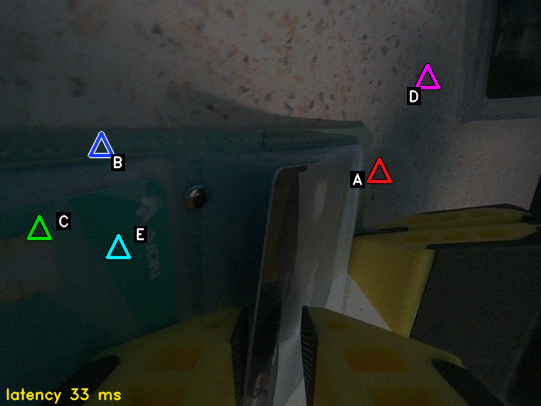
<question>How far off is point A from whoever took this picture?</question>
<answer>Around 5.8 in</answer>
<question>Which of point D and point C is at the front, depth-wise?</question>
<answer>Point C</answer>
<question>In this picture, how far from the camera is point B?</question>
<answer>Around 2.6 in</answer>
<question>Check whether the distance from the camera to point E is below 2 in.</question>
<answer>Nope</answer>
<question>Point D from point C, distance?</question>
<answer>Around 6.5 in</answer>
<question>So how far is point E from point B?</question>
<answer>Around 0.8 in</answer>
